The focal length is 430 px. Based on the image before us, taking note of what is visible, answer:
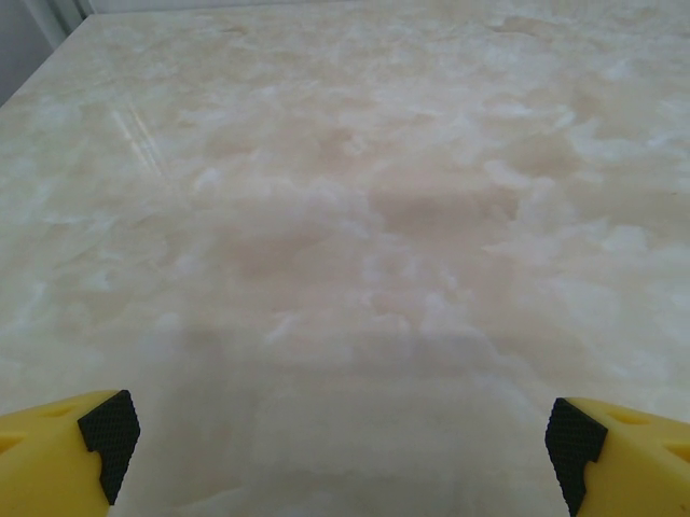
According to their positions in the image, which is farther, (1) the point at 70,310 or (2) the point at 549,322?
(1) the point at 70,310

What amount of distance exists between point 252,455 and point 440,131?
0.620 ft

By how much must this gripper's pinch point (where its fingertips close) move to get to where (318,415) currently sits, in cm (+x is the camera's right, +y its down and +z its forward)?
(-0.8, 2.0, 5.5)

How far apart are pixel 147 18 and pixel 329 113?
0.228m

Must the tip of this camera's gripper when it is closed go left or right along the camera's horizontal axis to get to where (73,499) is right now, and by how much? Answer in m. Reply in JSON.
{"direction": "left", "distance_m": 0.048}

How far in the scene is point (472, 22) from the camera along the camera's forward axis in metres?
0.312

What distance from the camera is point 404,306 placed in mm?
173

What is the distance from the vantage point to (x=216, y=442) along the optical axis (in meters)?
0.146

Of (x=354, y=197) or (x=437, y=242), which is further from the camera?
(x=354, y=197)

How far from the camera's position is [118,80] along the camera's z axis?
0.999 feet

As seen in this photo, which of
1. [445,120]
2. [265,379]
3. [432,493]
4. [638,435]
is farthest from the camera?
[445,120]

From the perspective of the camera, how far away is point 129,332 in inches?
6.92

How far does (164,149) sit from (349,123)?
4.36 inches

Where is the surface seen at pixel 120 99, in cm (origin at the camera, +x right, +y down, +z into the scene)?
(-14.9, -11.2, 28.8)

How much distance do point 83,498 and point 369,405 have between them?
3.65 inches

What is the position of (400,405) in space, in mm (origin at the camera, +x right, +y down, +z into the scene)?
(22, 50, 149)

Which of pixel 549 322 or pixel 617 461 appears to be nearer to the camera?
pixel 617 461

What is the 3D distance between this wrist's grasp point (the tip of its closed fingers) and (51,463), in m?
0.054

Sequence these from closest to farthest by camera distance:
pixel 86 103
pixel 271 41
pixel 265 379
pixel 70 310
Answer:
pixel 265 379, pixel 70 310, pixel 86 103, pixel 271 41

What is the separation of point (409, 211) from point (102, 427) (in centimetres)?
15.5

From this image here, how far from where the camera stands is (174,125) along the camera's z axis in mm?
264

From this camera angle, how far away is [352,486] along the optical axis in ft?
0.441

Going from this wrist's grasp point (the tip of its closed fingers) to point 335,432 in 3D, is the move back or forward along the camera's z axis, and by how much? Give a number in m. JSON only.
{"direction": "forward", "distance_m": 0.051}

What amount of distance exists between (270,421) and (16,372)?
108 millimetres

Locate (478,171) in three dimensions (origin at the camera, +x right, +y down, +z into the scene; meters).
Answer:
(0.072, -0.046, 0.216)

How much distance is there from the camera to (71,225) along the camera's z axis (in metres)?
0.218

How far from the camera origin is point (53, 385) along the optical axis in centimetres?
16.4
